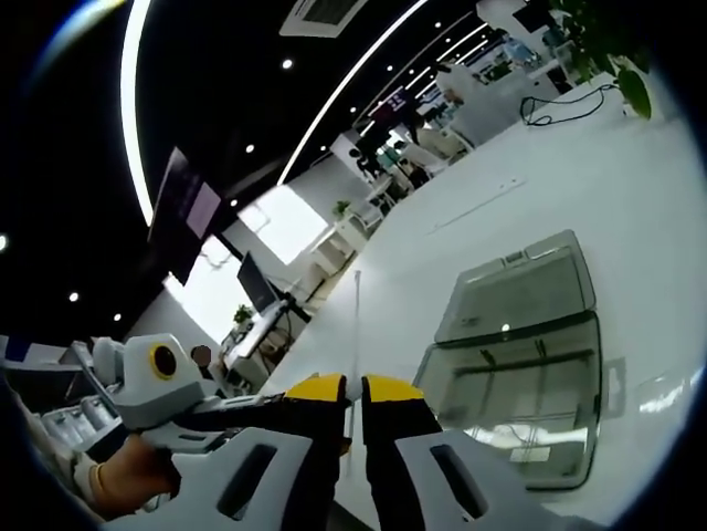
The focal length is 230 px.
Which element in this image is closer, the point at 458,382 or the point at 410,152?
the point at 458,382

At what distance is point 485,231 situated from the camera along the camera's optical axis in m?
0.366

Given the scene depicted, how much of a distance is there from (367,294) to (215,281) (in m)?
4.580

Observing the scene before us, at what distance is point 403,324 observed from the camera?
365mm

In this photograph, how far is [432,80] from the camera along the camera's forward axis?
444.4 cm

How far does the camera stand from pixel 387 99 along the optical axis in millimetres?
2209

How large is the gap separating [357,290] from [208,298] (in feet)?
14.735

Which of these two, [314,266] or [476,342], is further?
[314,266]

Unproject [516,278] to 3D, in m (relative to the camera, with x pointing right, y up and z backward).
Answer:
(0.173, -0.008, -0.206)

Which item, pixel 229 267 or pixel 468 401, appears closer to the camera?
pixel 468 401

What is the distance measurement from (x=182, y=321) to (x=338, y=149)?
535.3 centimetres

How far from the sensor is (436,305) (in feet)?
1.094

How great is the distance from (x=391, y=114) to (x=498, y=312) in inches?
111.58

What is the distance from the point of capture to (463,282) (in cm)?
27.5

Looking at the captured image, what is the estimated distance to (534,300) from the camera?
0.166 m

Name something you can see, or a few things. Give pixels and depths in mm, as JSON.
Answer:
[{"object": "box", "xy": [520, 387], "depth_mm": 141}]

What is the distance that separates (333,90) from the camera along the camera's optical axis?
11.291 ft

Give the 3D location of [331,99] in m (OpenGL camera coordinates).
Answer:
(-0.423, 3.285, -3.593)
